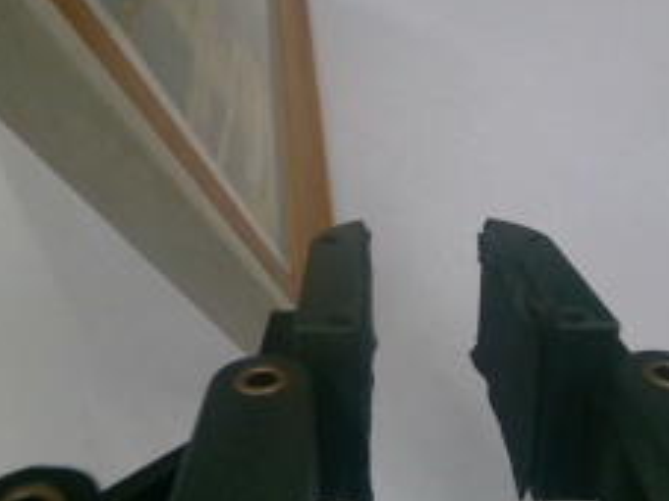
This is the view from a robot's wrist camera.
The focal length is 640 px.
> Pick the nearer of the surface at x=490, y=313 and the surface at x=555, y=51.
the surface at x=490, y=313
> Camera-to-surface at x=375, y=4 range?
35 cm
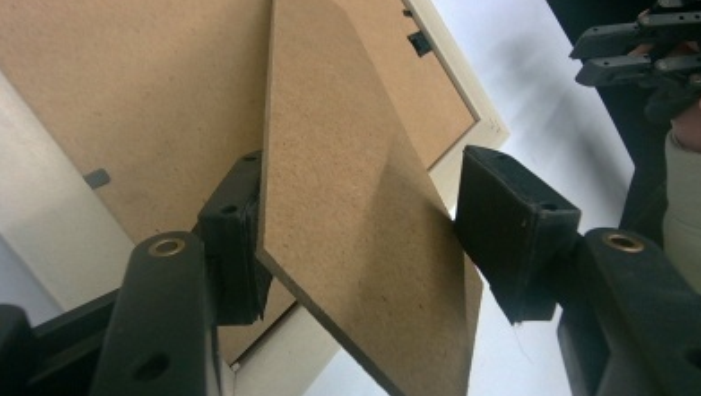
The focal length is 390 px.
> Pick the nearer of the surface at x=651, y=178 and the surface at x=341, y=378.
the surface at x=341, y=378
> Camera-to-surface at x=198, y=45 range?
15 cm
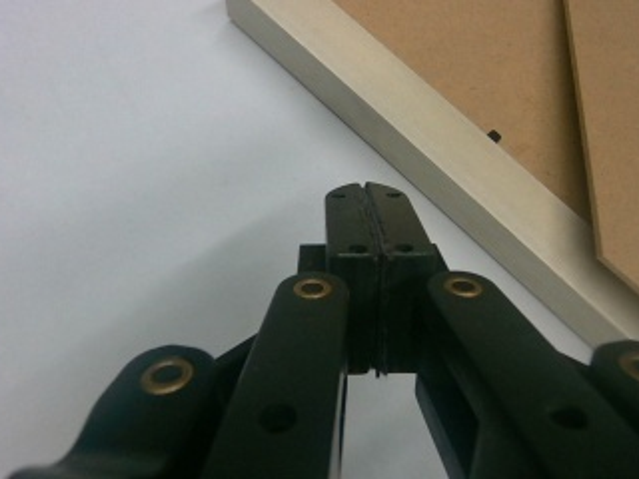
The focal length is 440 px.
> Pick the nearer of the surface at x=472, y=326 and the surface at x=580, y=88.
the surface at x=472, y=326
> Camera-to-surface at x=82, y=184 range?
14 cm
